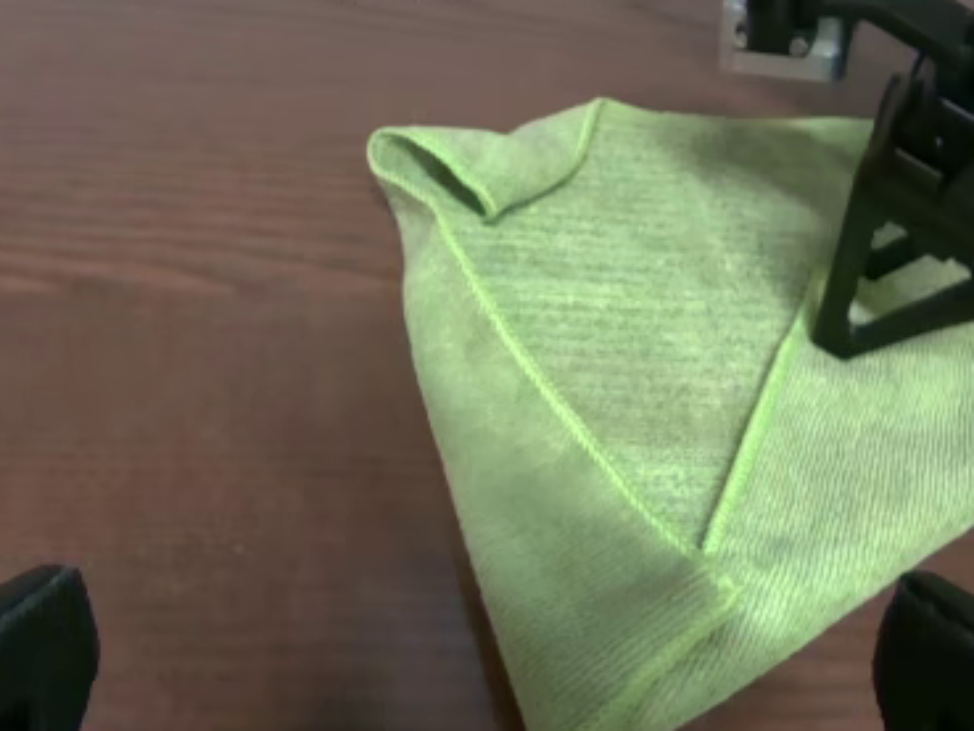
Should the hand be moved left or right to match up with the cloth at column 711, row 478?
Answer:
right
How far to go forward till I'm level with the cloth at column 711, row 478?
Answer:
6.1 in
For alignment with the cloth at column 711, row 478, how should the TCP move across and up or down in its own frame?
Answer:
right 3.0 in / down 3.8 in
